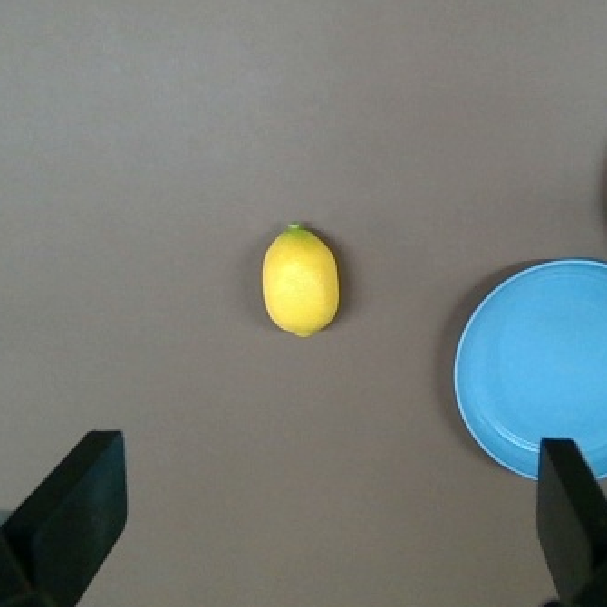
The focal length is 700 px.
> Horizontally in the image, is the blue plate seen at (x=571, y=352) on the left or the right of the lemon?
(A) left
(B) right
B
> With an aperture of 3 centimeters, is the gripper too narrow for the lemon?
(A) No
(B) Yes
B
